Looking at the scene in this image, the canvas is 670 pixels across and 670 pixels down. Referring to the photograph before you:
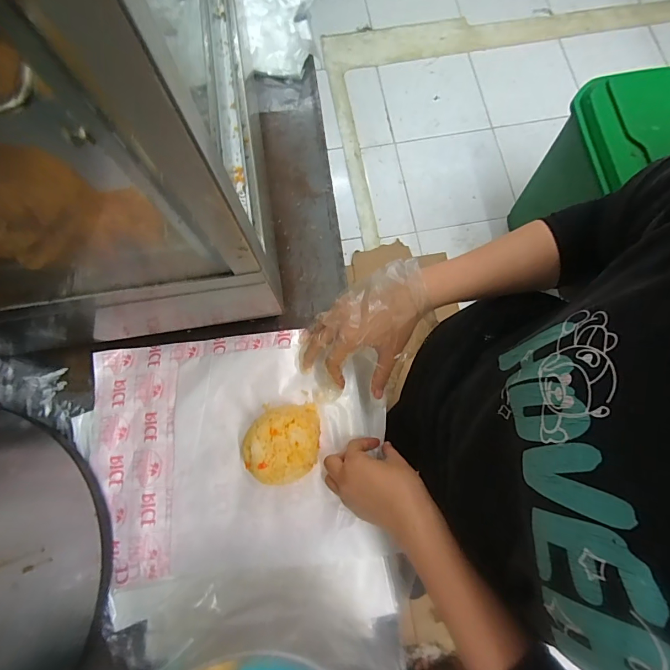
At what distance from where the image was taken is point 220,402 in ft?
1.57

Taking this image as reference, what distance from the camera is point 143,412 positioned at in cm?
48.8

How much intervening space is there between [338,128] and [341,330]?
1473 mm

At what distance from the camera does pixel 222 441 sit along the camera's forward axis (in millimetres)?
470

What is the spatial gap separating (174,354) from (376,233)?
1133mm

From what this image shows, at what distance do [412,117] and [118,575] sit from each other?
70.65 inches

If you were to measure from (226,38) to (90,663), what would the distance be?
0.73m

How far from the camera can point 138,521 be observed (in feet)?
1.50

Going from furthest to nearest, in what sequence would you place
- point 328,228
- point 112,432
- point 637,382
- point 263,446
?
point 328,228, point 112,432, point 263,446, point 637,382

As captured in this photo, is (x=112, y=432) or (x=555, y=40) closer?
(x=112, y=432)

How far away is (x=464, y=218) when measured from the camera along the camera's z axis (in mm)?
1494

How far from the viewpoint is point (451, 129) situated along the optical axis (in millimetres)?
1626

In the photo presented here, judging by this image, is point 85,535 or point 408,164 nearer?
point 85,535

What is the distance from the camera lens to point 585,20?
176.8 cm

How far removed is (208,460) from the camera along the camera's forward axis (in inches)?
18.31

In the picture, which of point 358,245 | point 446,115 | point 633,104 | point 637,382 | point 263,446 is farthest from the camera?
point 446,115

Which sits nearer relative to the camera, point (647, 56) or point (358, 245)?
point (358, 245)

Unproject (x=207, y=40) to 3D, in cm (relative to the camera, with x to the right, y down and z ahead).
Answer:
(-15.0, -34.7, 45.0)

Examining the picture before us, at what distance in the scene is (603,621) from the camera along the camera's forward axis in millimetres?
192

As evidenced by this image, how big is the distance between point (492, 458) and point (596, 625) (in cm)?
11.3

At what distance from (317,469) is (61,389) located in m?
0.36

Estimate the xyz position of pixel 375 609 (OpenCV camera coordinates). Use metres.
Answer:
(0.044, 0.301, 0.425)

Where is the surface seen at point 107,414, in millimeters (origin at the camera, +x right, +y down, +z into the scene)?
(-285, 100, 491)
